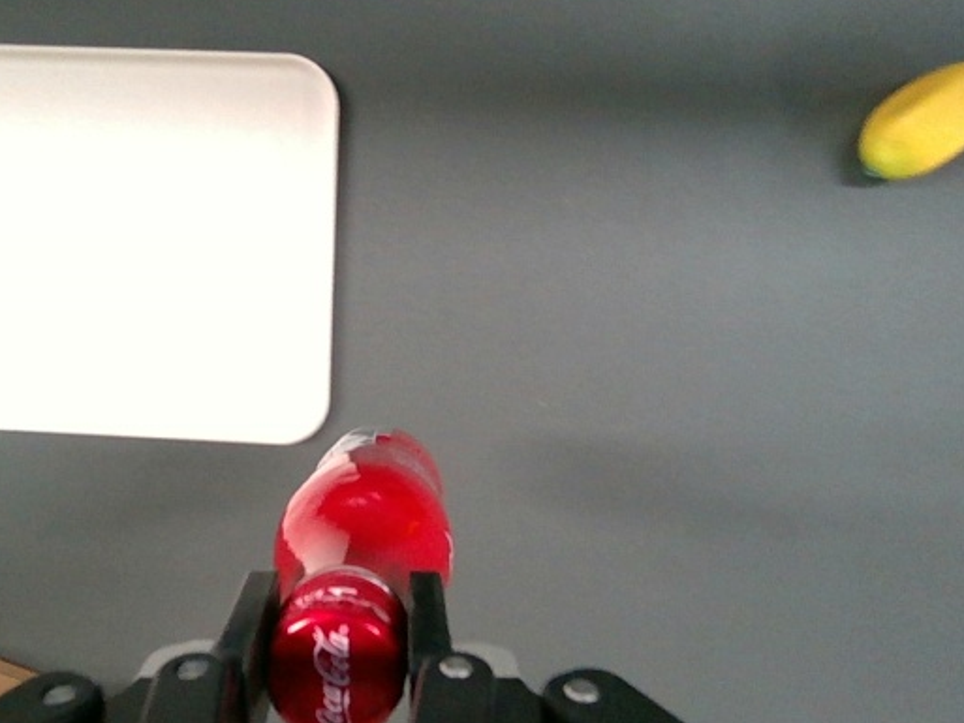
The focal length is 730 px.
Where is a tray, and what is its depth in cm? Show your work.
Location: (70, 241)
Edge pixels: (52, 433), (65, 50)
Size in pixels = √((65 − 52)² + (433 − 50)²) = 383 px
Real size ≈ 27.0 cm
Distance from the camera = focal length × real size ÷ size in pixels = 730 × 27.0 ÷ 383 = 51.5 cm
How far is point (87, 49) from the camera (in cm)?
49.1
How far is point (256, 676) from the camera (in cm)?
12.7
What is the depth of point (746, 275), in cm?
50.2
